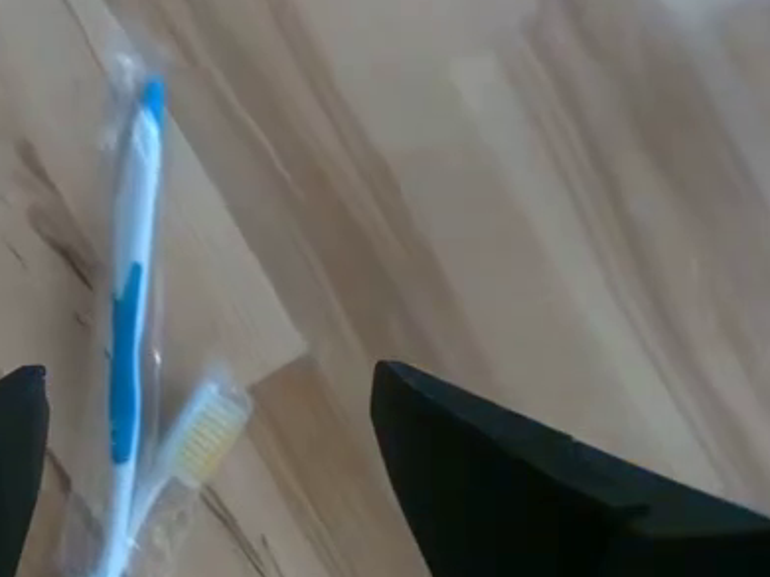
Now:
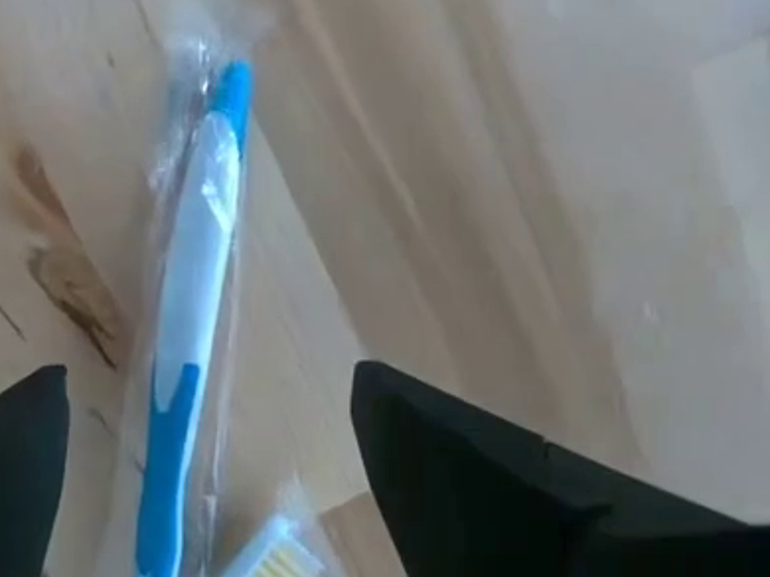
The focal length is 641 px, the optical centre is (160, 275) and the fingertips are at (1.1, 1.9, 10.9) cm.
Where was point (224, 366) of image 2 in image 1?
[159, 272]
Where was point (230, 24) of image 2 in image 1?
[146, 55]
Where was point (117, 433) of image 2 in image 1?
[92, 331]
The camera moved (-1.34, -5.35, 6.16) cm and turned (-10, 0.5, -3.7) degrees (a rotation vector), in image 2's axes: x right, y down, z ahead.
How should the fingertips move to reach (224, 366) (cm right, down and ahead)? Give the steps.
In image 1: (159, 272)
Lens distortion: small
Without the rotation = (159, 272) rotated by (10, -0.5, 3.7) degrees = (157, 159)
Disparity in y = 159 - 366 = -207 px
Pixels from centre = 159 - 275 = -116 px
Depth = (focal length × move down - pixels from centre × move ahead) / disparity = (641 × (-5.35) - (-116) × 6.16) / (-207) = (-3429.35 - (-714.56)) / (-207) = -2714.79 / (-207) = 13.1 cm
Right of the camera = (x - centre x) × depth / focal length = (224 - 160) × 13.1 / 641 = 1.3 cm
Down from the camera = (y - centre y) × depth / focal length = (366 - 275) × 13.1 / 641 = 1.9 cm
Offset = (right, down, depth) - fingertips = (1.3, 1.9, 13.1) - (1.1, 1.9, 10.9) = (0.2, 0.0, 2.2) cm
Between the fingers? no
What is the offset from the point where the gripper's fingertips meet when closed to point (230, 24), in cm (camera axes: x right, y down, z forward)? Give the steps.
In image 1: (146, 55)
Lens distortion: small
Without the rotation = (146, 55) rotated by (10, -0.5, 3.7) degrees = (158, -80)
Disparity in y = -80 - 24 = -104 px
Pixels from centre = -80 - 275 = -355 px
Depth = (focal length × move down - pixels from centre × move ahead) / disparity = (641 × (-5.35) - (-355) × 6.16) / (-104) = (-3429.35 - (-2186.8)) / (-104) = -1242.55 / (-104) = 11.9 cm
Right of the camera = (x - centre x) × depth / focal length = (230 - 160) × 11.9 / 641 = 1.3 cm
Down from the camera = (y - centre y) × depth / focal length = (24 - 275) × 11.9 / 641 = -4.7 cm
Offset = (right, down, depth) - fingertips = (1.3, -4.7, 11.9) - (1.1, 1.9, 10.9) = (0.2, -6.6, 1.0) cm
Between the fingers? no
